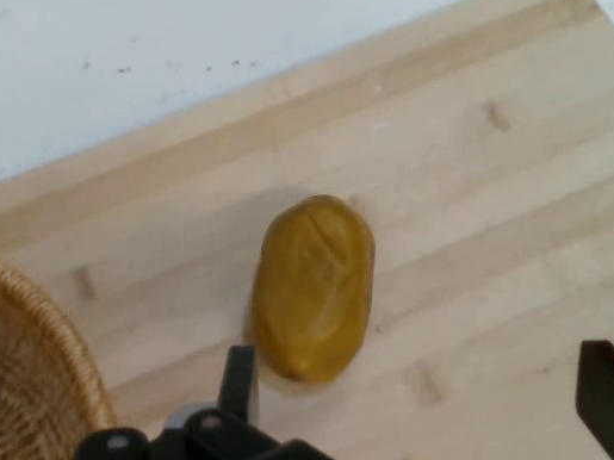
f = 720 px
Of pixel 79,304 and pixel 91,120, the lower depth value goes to pixel 79,304.
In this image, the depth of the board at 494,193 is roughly 41.2 cm.
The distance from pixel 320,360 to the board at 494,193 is 15.2 cm.
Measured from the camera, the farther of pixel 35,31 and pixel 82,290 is pixel 35,31.
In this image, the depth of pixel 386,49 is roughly 45.7 cm.
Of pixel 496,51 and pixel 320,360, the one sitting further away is pixel 496,51.
